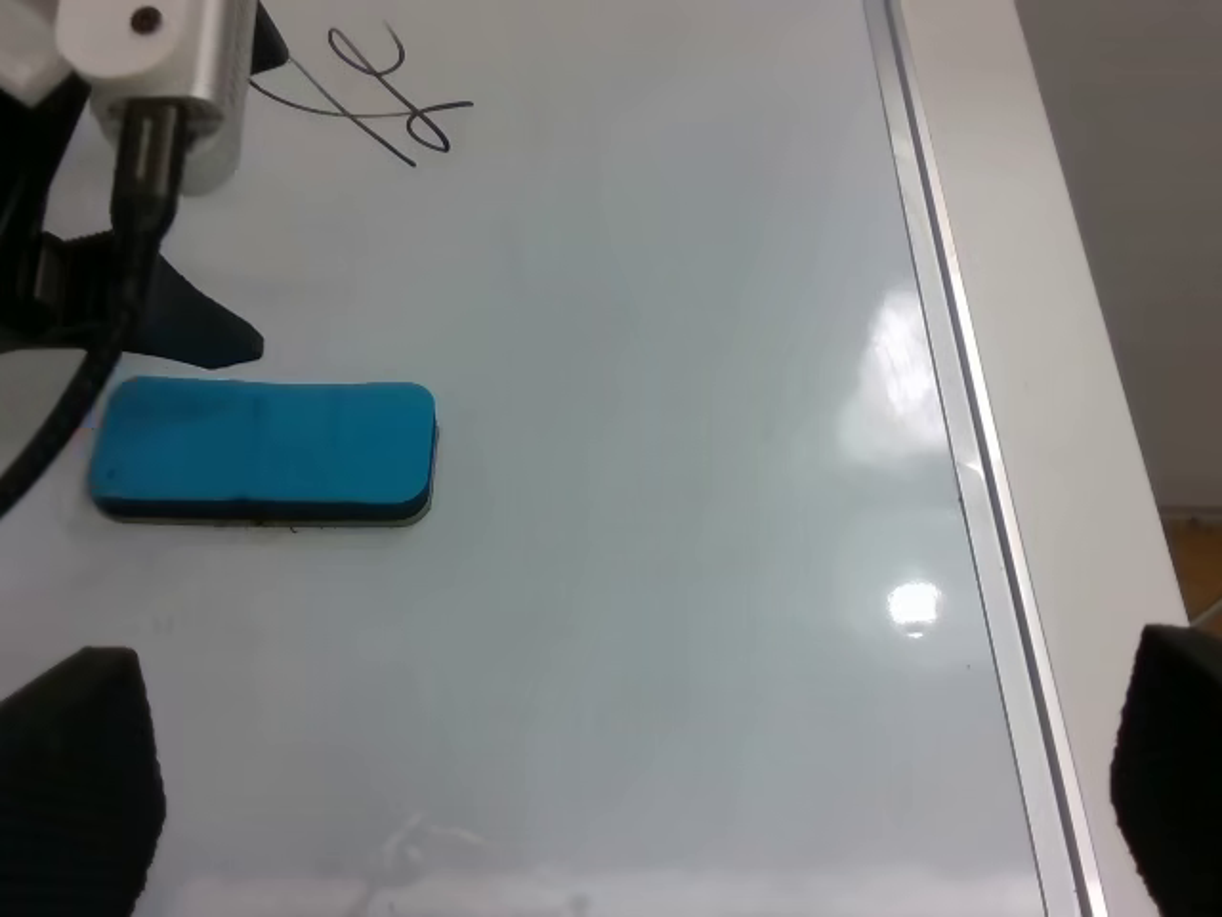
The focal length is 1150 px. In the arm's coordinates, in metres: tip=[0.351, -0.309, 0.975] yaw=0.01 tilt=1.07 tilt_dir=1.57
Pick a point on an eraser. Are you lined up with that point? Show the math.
Eraser: pixel (262, 447)
Spot straight below the gripper: below the picture
Gap right in the picture ≈ -0.113 m
Gap up in the picture ≈ 0.190 m
Picture right, in the arm's axes = (cos(yaw), sin(yaw)) = (cos(0.01), sin(0.01)) = (1.000, 0.010)
Picture up, in the arm's axes = (-sin(yaw), cos(yaw)) = (-0.010, 1.000)
Move = gap right × picture right + gap up × picture up = -0.113 × (1.000, 0.010) + 0.190 × (-0.010, 1.000) = (-0.115, 0.189) m
New position = tip + move = (0.351, -0.309) + (-0.115, 0.189) = (0.236, -0.120) m
Length of the move = √((-0.115)² + 0.189²) = 0.221 m
Lined up (within 0.02 m)? 0.221 ≥ 0.02, so no
